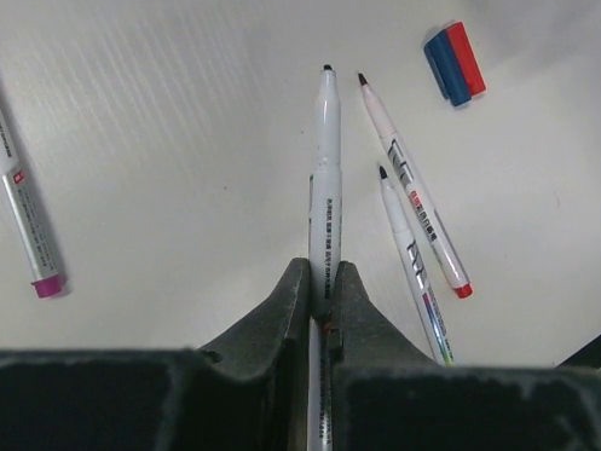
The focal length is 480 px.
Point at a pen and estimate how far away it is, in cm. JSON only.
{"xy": [392, 143], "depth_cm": 24.9}
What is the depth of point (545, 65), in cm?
29.3
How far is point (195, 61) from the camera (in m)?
0.220
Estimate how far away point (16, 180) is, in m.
0.187
